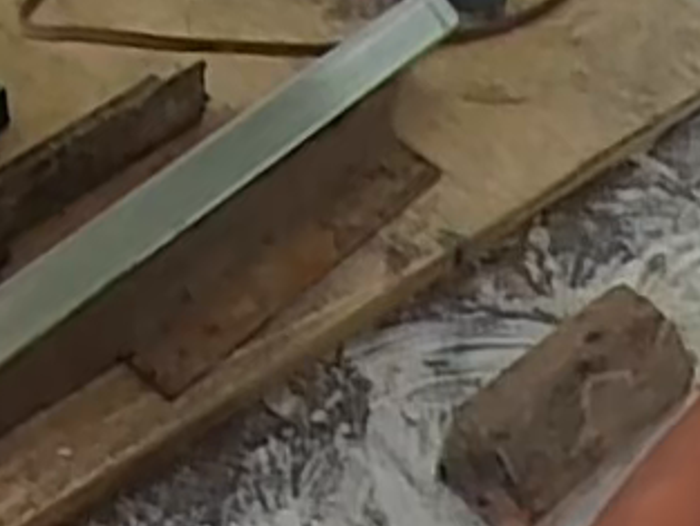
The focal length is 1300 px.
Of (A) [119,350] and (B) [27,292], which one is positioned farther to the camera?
(A) [119,350]

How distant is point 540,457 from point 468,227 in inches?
5.51

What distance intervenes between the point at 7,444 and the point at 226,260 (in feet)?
0.420

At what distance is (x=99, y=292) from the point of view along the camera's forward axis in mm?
505

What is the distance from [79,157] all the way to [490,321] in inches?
7.77

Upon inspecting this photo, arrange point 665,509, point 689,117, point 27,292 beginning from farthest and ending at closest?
point 689,117 > point 27,292 > point 665,509

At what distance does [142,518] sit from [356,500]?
8.6 centimetres

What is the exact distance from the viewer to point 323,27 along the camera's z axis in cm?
68.3

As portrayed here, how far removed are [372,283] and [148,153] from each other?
0.419 feet

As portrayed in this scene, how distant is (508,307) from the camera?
0.595 metres

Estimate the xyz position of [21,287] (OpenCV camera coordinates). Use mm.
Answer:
(-125, 9, 485)

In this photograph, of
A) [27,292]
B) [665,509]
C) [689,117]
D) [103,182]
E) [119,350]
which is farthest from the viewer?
[689,117]

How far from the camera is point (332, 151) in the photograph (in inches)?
23.29

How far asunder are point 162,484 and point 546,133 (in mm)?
256

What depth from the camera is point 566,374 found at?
51.8 cm

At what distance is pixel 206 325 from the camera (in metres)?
0.547

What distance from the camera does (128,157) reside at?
61.0 centimetres

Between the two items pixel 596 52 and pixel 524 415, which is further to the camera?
pixel 596 52

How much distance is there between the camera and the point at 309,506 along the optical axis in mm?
519

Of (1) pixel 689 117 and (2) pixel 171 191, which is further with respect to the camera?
(1) pixel 689 117

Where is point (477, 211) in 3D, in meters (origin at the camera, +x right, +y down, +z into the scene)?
(0.059, -0.024, 0.606)

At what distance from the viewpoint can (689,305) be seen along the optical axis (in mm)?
604

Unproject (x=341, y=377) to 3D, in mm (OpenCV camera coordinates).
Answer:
(-4, 49, 560)
